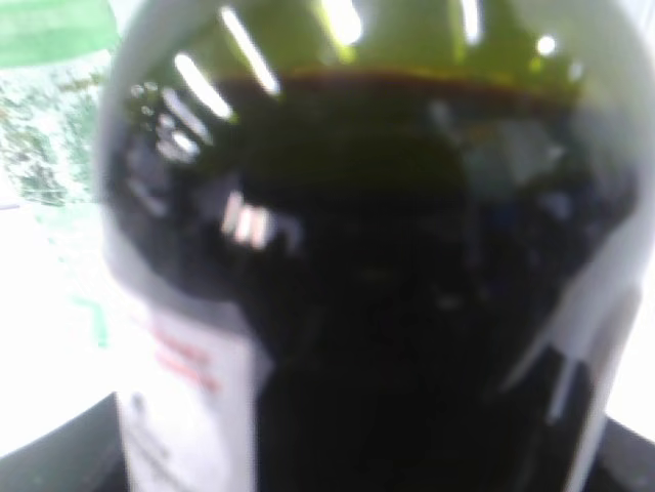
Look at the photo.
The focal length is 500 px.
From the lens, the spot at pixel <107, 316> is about 0.262 metres away.
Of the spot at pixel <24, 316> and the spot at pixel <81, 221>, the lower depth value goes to the spot at pixel <81, 221>.
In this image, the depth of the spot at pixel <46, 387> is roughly 0.250 metres.
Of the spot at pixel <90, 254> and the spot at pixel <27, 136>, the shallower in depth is the spot at pixel <27, 136>.
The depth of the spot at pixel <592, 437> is 0.076 metres.
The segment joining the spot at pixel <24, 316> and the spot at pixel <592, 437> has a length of 0.309 metres.
